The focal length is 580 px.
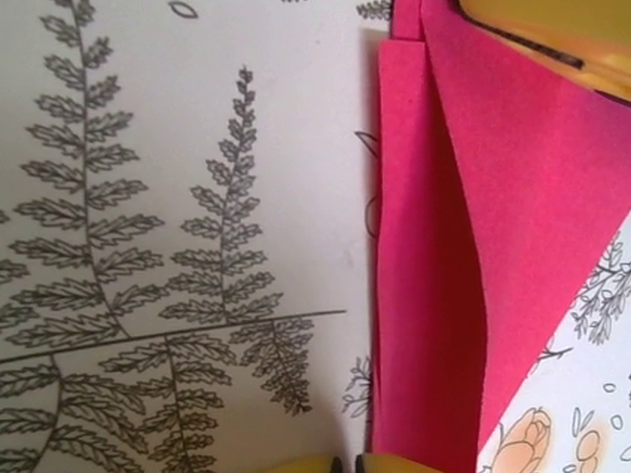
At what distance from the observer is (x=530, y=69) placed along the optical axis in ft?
0.318

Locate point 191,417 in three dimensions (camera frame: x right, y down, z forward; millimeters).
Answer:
(-17, 24, 77)

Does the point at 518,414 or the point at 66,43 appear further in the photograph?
the point at 518,414

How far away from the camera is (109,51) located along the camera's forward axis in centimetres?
6.6

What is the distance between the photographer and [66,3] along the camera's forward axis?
0.207 ft

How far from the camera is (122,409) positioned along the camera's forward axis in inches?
2.85

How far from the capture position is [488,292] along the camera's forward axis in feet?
0.330

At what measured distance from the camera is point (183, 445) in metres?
0.078

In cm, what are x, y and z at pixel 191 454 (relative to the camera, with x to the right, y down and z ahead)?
(-1.7, 3.0, 7.8)

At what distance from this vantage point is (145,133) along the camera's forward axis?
0.227 feet

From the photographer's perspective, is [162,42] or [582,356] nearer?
[162,42]

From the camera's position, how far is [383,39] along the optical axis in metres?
0.085

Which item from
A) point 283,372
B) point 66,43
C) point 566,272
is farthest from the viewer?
point 566,272

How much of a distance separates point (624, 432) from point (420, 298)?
88mm

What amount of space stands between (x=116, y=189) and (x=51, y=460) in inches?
1.31

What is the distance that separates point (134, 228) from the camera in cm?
7.0

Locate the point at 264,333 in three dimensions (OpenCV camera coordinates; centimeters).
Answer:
(-0.7, 1.4, 8.2)

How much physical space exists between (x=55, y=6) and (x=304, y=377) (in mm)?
57

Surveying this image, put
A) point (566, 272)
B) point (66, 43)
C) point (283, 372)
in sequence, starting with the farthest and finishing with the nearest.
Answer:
point (566, 272) > point (283, 372) > point (66, 43)

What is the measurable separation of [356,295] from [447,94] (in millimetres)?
34

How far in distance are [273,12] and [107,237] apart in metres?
0.035

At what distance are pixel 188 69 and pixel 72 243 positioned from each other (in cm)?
2.5

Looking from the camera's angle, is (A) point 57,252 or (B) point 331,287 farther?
(B) point 331,287
